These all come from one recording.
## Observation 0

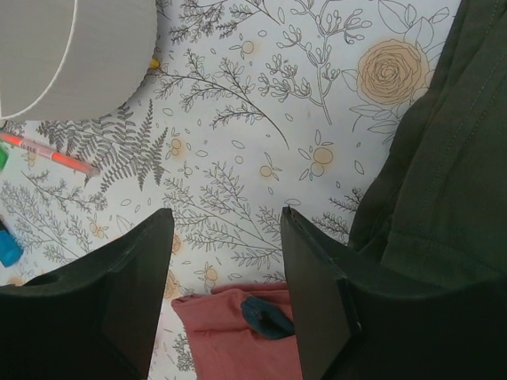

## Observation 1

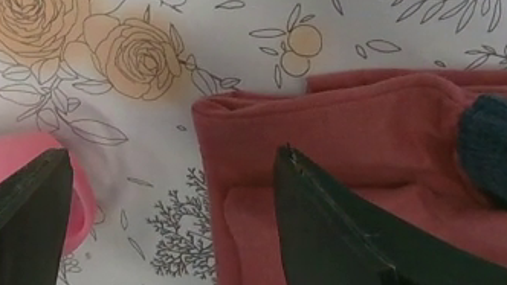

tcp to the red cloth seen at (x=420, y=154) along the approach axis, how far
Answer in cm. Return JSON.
{"value_cm": 0.7}
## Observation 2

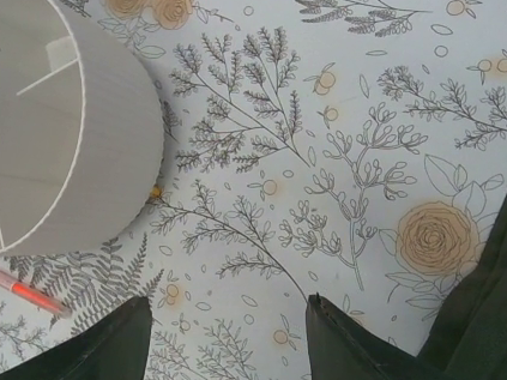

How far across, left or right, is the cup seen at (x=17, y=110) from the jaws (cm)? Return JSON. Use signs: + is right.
{"right_cm": -10.7}
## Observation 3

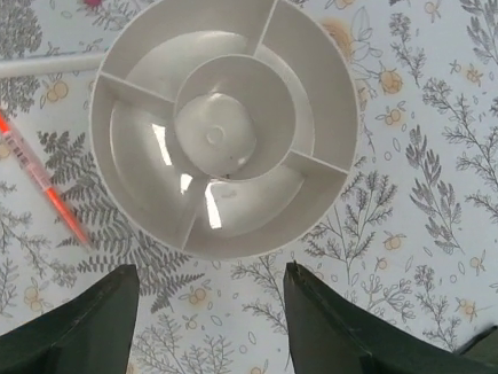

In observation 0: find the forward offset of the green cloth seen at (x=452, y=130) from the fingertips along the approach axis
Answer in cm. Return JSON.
{"value_cm": 4.7}
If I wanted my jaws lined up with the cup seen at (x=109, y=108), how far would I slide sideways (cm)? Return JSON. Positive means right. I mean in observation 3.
{"right_cm": -6.2}
